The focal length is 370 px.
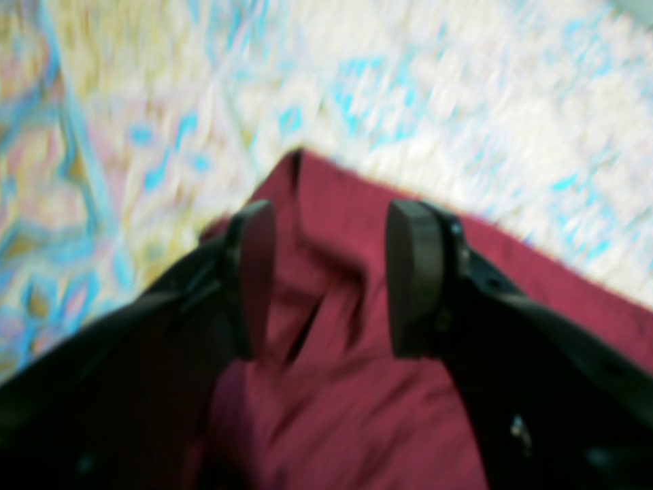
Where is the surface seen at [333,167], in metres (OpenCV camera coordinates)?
(0.006, -0.060, 0.289)

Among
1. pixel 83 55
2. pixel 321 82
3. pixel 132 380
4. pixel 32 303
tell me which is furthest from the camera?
pixel 321 82

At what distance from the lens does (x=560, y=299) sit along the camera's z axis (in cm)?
31.9

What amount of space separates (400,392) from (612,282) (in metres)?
0.266

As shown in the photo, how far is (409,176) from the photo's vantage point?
1.021 ft

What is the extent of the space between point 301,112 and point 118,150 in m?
0.133

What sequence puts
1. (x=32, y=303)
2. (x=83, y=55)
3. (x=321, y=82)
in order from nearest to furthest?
(x=32, y=303) → (x=83, y=55) → (x=321, y=82)

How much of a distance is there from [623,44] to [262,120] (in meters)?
0.555

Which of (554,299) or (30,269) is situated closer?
(30,269)

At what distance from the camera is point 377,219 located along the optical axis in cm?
28.4

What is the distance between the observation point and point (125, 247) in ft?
0.742

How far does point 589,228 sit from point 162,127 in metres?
0.402

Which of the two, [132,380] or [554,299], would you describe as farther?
[554,299]

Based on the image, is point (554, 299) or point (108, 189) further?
point (554, 299)

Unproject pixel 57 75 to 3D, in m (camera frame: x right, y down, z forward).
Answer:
(-0.171, -0.108, 0.241)

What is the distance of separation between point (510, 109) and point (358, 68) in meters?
0.173

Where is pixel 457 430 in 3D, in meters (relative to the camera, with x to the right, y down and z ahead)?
(0.092, 0.130, 0.252)

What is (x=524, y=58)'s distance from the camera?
41.3 cm

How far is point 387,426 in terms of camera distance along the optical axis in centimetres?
24.0

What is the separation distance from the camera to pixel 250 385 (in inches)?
8.82

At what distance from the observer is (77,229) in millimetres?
221

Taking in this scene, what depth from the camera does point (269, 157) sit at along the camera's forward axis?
0.902ft

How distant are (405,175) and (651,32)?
1.803 feet
